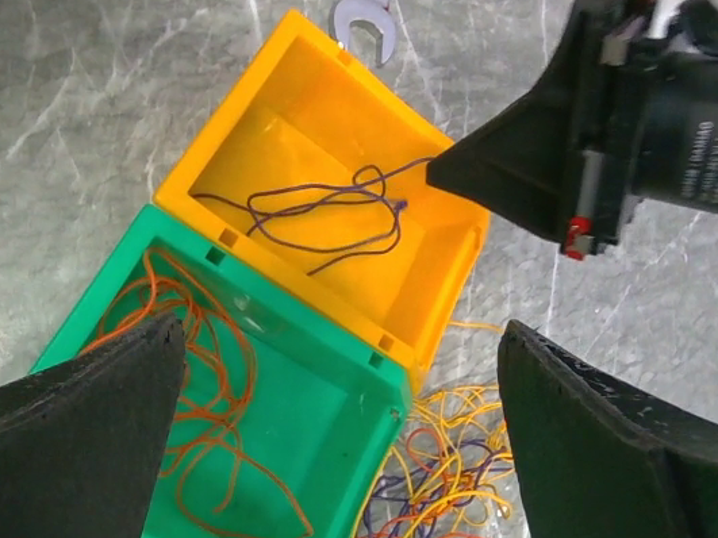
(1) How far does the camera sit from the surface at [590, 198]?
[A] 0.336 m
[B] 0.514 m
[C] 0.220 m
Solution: C
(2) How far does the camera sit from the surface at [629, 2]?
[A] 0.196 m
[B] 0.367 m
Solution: A
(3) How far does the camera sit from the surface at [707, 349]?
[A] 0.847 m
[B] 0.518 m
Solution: B
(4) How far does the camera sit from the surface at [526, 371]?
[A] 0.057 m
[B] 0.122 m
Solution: B
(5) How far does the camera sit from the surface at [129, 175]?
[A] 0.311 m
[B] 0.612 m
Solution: A
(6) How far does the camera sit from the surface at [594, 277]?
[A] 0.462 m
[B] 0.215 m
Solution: A
